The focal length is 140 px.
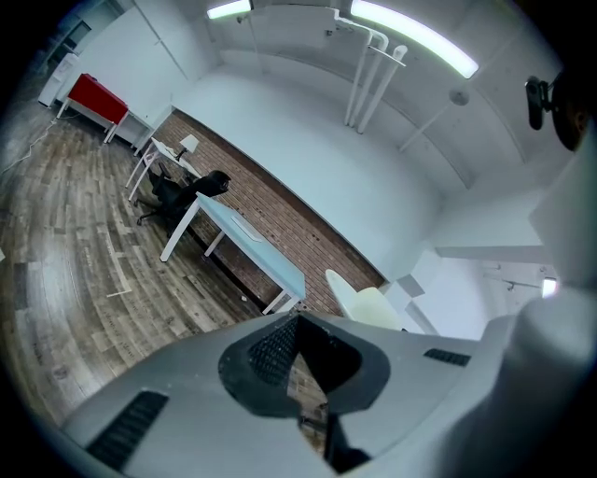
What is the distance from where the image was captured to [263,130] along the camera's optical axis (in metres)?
1.750

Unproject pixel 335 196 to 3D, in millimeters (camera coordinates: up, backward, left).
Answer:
(558, -1699, -463)

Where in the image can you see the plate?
(366,303)

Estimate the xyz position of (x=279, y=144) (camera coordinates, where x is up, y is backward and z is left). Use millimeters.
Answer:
(1352, -1737, 268)

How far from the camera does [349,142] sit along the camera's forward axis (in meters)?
1.716

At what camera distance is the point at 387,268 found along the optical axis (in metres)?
1.655

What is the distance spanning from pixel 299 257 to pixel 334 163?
1.330 meters

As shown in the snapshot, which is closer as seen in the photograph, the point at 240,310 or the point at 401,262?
the point at 240,310

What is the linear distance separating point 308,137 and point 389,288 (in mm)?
2319

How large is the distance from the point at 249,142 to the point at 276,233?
4.644 ft

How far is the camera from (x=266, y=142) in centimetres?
174.3

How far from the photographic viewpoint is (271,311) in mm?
1792

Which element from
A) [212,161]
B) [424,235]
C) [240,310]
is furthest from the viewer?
[212,161]

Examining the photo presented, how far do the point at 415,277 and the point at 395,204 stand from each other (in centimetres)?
98.8

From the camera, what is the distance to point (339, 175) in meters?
1.706

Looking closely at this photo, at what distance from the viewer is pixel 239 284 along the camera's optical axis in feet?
5.970

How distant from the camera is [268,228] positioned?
1840 mm

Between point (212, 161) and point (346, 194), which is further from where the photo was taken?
point (212, 161)
